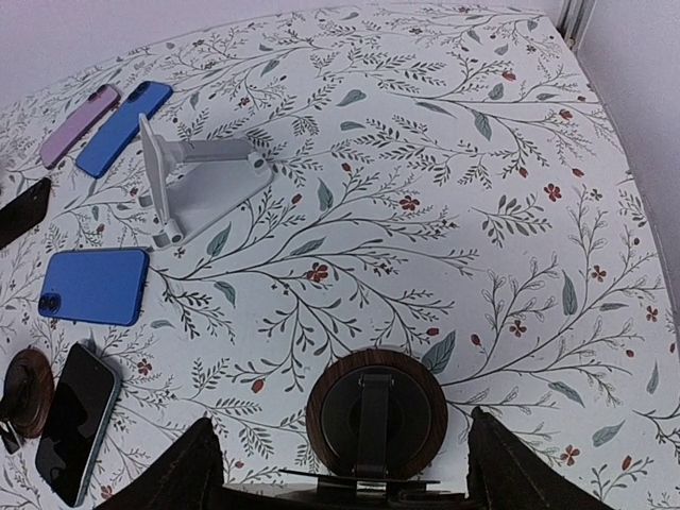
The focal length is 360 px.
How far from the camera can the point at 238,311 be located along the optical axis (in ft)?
0.869

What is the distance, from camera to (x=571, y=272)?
0.796 feet

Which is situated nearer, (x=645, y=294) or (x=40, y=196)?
(x=645, y=294)

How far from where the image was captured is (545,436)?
0.200m

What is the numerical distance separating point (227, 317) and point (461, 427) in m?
0.186

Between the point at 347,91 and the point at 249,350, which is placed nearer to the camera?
the point at 249,350

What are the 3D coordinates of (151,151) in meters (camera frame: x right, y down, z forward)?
(-0.136, -0.072, 0.228)

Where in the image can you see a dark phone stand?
[359,487]

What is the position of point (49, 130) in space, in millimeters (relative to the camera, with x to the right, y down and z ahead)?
(-462, -193, 421)

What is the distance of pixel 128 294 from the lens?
0.276 meters

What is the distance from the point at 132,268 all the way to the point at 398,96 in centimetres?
29.9

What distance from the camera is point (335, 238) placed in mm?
279

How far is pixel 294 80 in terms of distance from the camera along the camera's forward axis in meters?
0.360

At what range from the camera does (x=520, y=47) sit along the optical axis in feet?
1.149

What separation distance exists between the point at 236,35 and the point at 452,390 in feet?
1.598

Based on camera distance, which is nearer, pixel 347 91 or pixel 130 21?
pixel 347 91

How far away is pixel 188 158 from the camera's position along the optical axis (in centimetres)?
25.6

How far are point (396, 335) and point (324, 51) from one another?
324 millimetres
